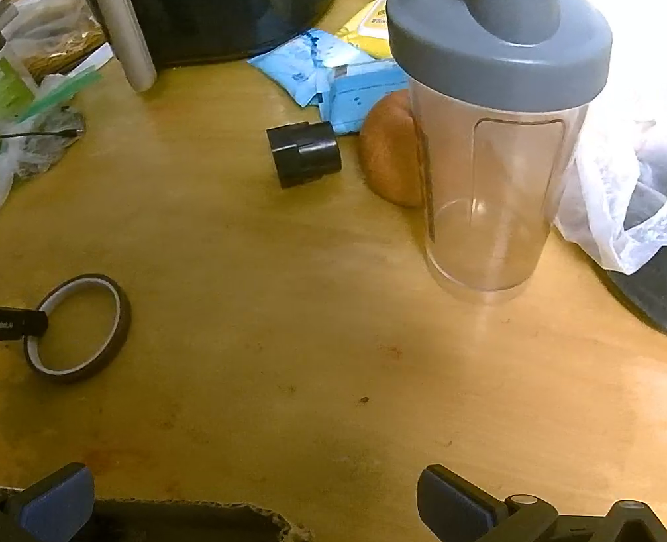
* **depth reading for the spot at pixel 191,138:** 42.6 centimeters.
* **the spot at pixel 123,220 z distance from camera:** 38.0 centimeters.
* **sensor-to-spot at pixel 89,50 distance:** 58.2 centimeters.
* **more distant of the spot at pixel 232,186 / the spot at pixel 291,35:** The spot at pixel 291,35.
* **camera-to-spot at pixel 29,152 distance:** 44.1 centimeters.
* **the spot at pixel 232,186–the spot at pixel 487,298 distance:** 21.0 centimeters.
